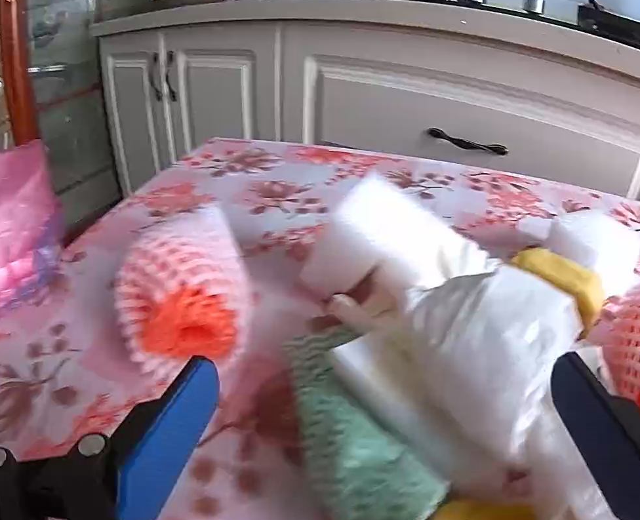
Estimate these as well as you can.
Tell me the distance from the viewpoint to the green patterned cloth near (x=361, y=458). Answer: ~14.6 cm.
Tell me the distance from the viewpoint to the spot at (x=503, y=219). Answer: ~37.2 cm.
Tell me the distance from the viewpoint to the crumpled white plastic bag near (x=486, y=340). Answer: ~13.4 cm.
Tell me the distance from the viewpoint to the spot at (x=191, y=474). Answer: ~17.8 cm.
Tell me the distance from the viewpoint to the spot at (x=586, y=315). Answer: ~20.3 cm.
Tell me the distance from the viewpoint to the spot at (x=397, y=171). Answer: ~45.8 cm.
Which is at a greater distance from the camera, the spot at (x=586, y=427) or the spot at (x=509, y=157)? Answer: The spot at (x=509, y=157).
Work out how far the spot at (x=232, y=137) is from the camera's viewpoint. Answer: ~86.8 cm.
